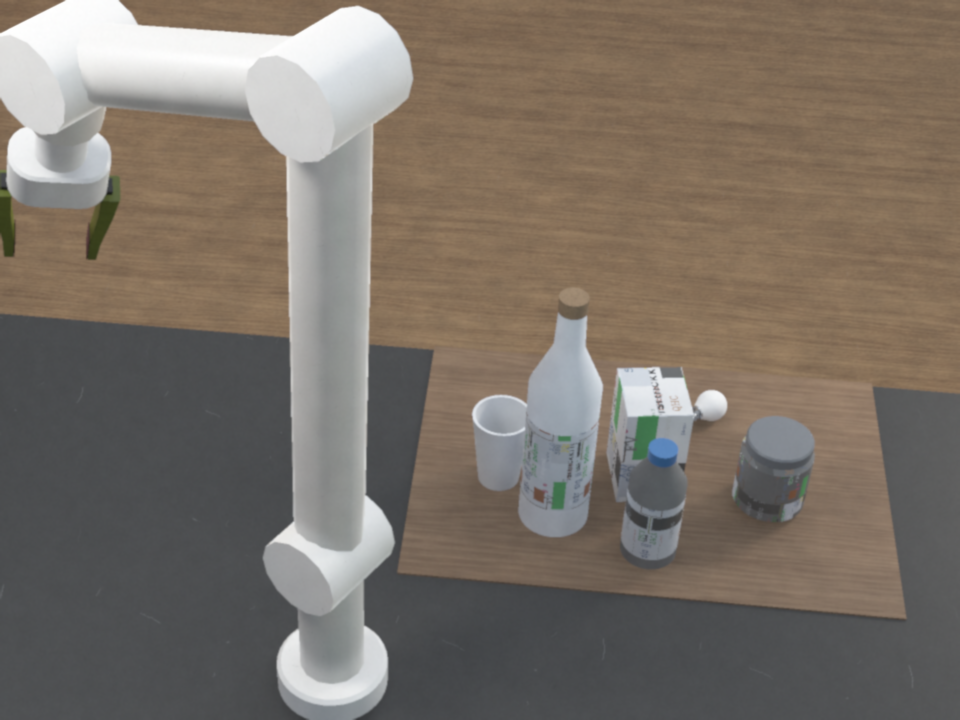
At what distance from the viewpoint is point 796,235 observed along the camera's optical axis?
3555mm

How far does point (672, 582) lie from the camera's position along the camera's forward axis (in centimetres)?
173.5

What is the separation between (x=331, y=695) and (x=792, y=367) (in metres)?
1.842

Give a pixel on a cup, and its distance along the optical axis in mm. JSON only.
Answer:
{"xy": [499, 440], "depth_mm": 1766}

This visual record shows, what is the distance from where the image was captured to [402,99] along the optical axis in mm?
1190

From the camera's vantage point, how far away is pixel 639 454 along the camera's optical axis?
5.825 feet

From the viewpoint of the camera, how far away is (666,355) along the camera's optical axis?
10.598ft

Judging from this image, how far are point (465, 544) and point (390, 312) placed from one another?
1570mm

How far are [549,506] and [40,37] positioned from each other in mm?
776

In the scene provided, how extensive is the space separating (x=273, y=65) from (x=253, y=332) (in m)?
2.130

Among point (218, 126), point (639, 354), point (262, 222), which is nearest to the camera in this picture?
point (639, 354)

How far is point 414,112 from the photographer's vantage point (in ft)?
12.695

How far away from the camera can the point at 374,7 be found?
424.6 cm

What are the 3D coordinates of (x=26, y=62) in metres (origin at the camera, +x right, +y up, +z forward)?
(-0.336, 0.220, 1.218)

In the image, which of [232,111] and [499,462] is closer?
[232,111]

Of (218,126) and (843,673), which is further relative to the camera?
(218,126)

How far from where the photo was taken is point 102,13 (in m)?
1.247

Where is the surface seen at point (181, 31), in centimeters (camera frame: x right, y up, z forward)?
(-21.9, 24.1, 120.4)
